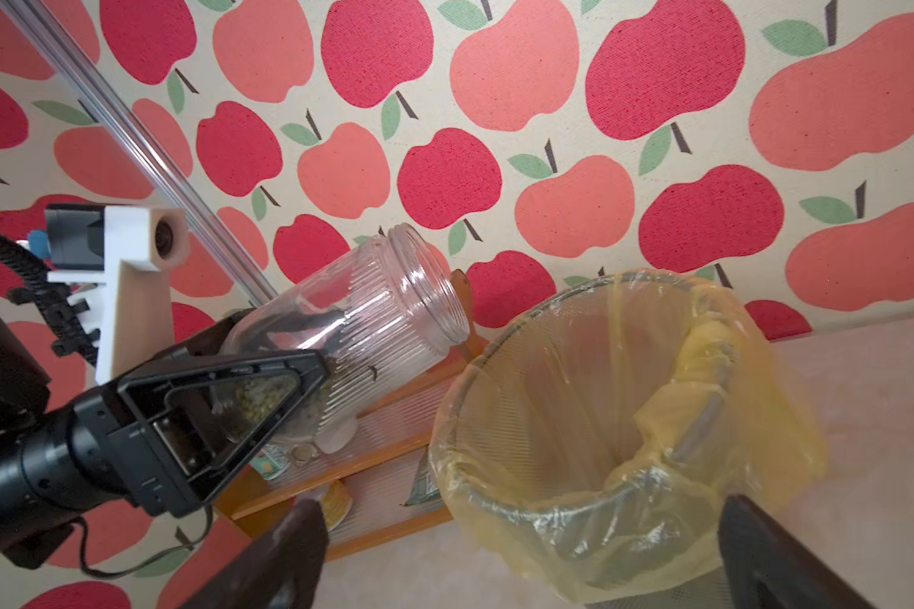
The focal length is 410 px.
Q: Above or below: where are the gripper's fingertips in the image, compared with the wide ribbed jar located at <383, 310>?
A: below
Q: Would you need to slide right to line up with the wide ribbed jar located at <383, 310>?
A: no
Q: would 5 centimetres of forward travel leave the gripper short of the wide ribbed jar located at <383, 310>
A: yes
